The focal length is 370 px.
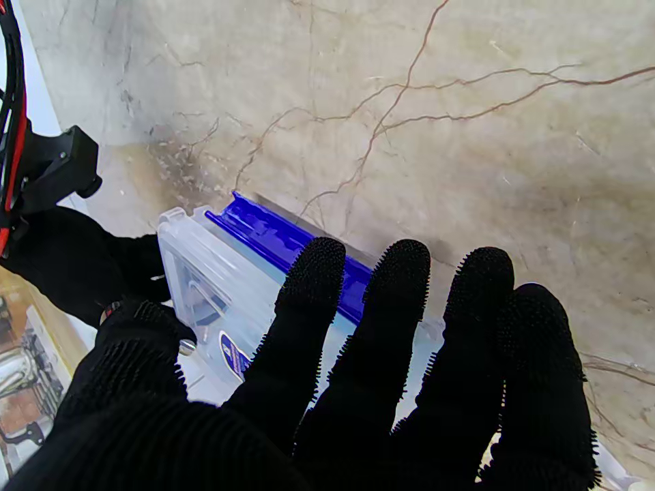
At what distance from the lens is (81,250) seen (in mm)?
260

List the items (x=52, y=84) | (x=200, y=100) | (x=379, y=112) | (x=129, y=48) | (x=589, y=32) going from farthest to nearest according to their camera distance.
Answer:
(x=52, y=84) → (x=129, y=48) → (x=200, y=100) → (x=379, y=112) → (x=589, y=32)

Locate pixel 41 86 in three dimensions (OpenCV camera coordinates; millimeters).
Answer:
(-568, -317, 738)

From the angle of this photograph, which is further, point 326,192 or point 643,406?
point 326,192

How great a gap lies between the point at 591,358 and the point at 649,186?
0.069 meters

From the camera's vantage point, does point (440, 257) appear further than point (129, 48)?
No

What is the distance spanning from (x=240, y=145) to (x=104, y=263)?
0.133 metres

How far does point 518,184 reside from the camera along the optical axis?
0.473 ft

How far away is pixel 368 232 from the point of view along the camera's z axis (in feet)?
0.692

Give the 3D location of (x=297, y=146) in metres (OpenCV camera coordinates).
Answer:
(-0.019, -0.061, 0.231)

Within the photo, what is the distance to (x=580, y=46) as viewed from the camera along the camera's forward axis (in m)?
0.117

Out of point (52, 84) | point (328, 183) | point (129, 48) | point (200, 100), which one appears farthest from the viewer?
point (52, 84)

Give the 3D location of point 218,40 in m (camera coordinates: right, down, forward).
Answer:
(-0.073, -0.138, 0.254)

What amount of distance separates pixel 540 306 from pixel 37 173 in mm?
265

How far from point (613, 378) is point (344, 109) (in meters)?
0.166

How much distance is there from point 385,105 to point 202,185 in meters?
0.227

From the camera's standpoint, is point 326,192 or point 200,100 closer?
point 326,192

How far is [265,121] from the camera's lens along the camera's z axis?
0.806ft

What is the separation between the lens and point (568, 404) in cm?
8.8

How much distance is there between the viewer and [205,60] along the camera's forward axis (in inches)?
10.76

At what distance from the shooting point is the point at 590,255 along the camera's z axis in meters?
0.133

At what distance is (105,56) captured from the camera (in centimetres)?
42.4
